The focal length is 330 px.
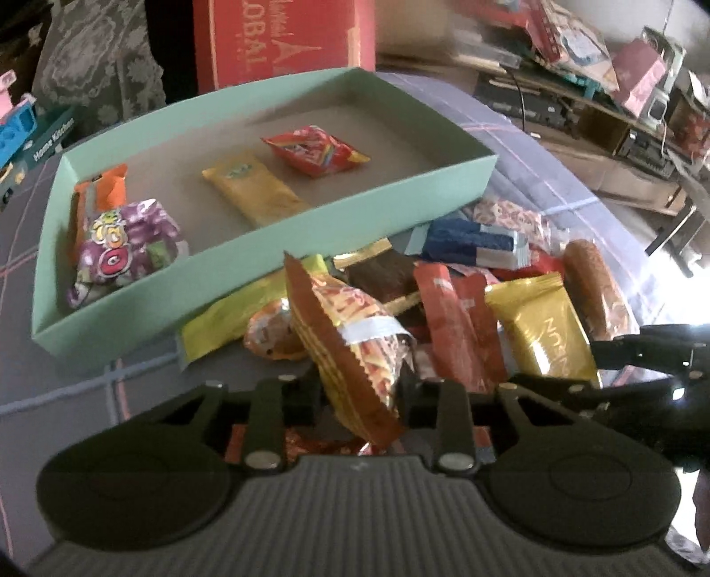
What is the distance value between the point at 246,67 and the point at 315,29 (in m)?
0.14

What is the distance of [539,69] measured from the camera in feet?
2.14

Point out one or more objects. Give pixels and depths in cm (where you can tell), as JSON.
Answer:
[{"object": "brown wrapper", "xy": [381, 275], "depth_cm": 22.6}, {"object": "red carton", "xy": [284, 40], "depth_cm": 46.4}, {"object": "green box", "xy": [355, 213], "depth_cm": 21.4}, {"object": "orange packet", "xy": [350, 337]}]

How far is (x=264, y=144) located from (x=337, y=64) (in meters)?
0.34

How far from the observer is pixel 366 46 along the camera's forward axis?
0.52 metres

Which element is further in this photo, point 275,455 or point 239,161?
point 239,161

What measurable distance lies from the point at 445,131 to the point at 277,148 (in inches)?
6.49

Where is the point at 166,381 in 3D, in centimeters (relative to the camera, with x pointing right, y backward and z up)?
(-12.1, -17.6, -6.1)

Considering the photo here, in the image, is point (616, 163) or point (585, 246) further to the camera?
point (616, 163)

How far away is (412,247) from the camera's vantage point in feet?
0.86

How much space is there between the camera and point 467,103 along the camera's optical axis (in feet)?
1.56

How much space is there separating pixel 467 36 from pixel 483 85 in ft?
0.59

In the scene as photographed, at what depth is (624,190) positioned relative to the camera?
101.7cm

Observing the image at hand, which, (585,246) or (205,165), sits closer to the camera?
(585,246)

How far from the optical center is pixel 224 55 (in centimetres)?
44.7

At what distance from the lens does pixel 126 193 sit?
0.861 feet

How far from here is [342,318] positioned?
0.426ft

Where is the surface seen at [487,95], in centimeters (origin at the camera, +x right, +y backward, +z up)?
(37.3, -78.2, 54.4)
